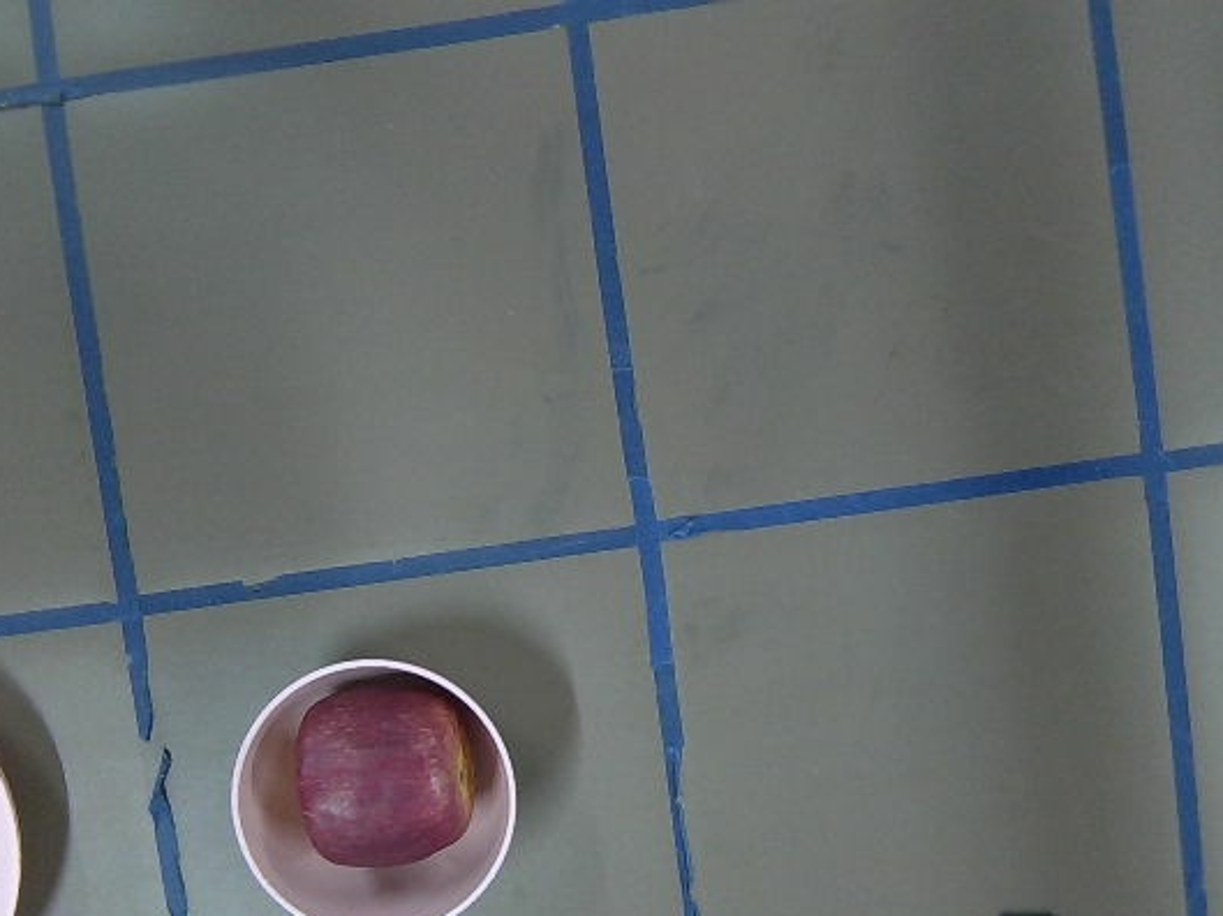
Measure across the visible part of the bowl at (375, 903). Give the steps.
True size ~ 12.5 cm
Edges: (232, 800), (514, 800)
Size in pixels = 514 - 232 = 282 px
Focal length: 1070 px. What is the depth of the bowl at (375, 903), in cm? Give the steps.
Distance from the camera = focal length * true size / size in pixels = 1070 * 12.5 / 282 = 47.4 cm
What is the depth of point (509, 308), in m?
0.494
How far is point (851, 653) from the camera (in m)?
0.507
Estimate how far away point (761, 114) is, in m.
0.486
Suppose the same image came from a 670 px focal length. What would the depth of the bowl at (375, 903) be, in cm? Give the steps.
Distance from the camera = focal length * true size / size in pixels = 670 * 12.5 / 282 = 29.7 cm
